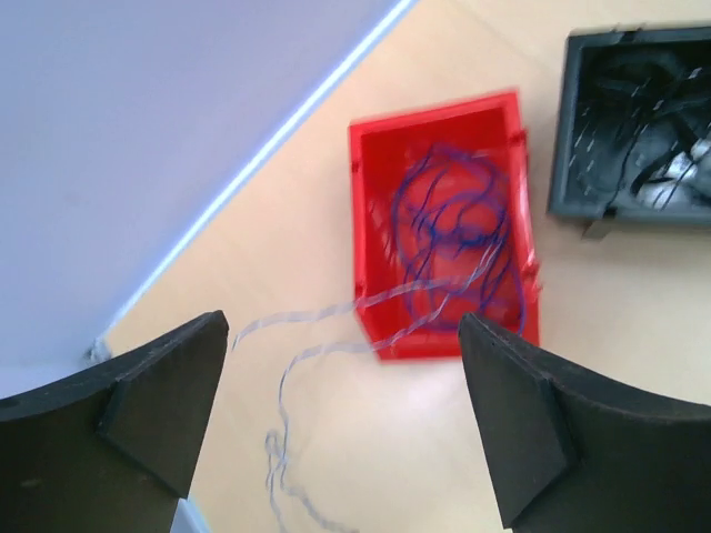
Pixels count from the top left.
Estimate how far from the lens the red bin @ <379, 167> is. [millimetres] Approx. 336mm.
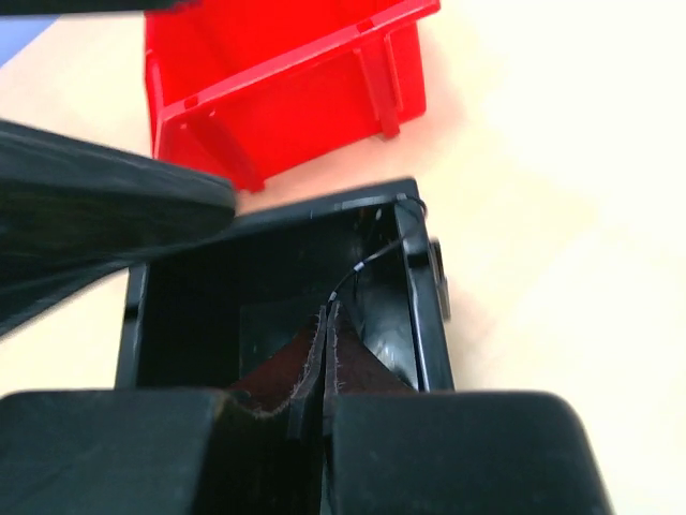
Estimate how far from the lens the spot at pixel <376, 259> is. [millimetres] Approx. 183mm.
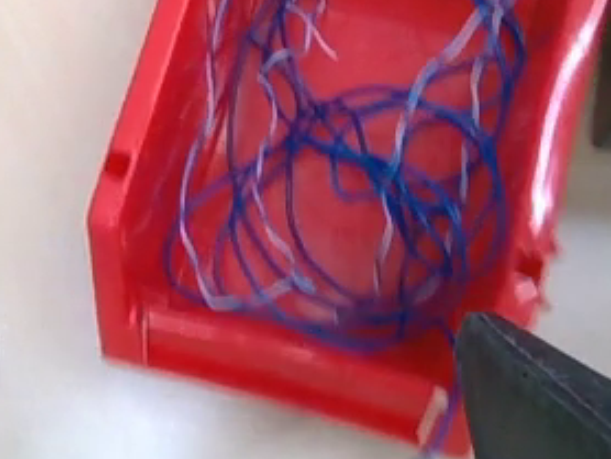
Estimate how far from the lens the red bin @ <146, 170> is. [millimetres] Approx. 246mm.
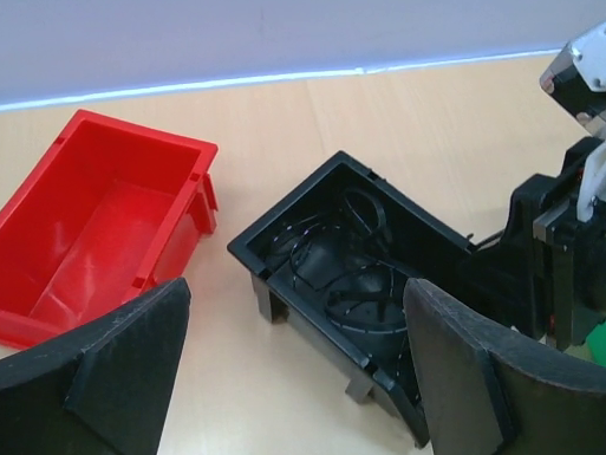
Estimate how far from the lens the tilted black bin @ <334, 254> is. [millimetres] Approx. 372mm.
